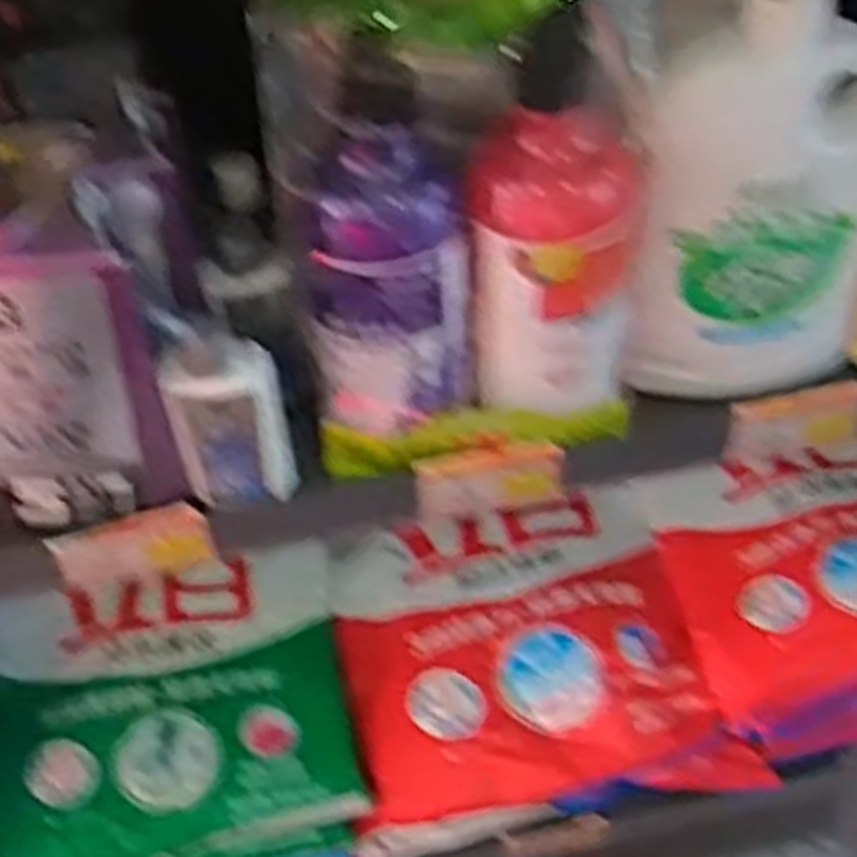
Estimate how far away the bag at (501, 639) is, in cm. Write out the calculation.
Edge pixels: (346, 690), (683, 626)
Actual size ≈ 24.9 cm
Size in pixels = √((683 - 346)² + (690 - 626)²) = 343 px
Focal length ≈ 1260 px
Depth = focal length · actual size / size in pixels = 1260 · 24.9 / 343 = 91.5 cm
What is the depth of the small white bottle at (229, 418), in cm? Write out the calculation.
Edge pixels: (207, 330), (244, 503)
Actual size ≈ 8.3 cm
Size in pixels = √((244 - 207)² + (503 - 330)²) = 177 px
Depth = focal length · actual size / size in pixels = 1260 · 8.3 / 177 = 59.1 cm
